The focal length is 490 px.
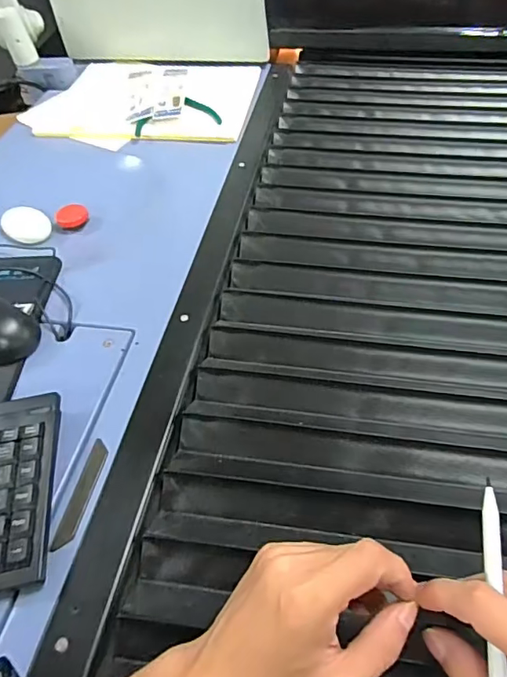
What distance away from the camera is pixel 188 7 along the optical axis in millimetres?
863

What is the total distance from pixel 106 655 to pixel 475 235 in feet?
1.757

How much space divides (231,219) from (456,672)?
0.492 m

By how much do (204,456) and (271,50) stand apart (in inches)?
30.02

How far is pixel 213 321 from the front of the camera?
0.511 m

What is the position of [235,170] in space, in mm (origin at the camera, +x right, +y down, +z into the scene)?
(-24, -231, 672)

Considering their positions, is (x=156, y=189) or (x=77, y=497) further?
(x=156, y=189)

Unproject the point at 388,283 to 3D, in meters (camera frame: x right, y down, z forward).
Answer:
(0.147, -0.061, 0.525)

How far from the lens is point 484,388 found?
0.446m

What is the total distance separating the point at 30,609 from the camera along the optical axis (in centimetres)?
35.7

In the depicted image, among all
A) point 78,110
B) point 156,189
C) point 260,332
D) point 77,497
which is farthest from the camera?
point 78,110

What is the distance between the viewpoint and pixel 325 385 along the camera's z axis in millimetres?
455

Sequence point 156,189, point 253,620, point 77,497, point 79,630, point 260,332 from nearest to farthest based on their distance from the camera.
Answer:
1. point 253,620
2. point 79,630
3. point 77,497
4. point 260,332
5. point 156,189

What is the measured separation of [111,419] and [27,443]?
6.6 cm

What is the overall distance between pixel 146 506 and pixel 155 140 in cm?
54.6

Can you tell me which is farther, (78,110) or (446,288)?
(78,110)

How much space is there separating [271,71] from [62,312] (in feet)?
1.994

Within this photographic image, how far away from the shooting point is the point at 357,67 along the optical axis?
0.837 metres

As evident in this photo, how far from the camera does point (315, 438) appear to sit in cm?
42.3

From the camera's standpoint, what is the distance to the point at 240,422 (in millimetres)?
439

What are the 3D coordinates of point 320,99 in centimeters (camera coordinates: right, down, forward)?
(11.2, -39.6, 79.2)

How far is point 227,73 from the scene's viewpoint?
86.1 centimetres

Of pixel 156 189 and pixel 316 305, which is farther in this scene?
pixel 156 189
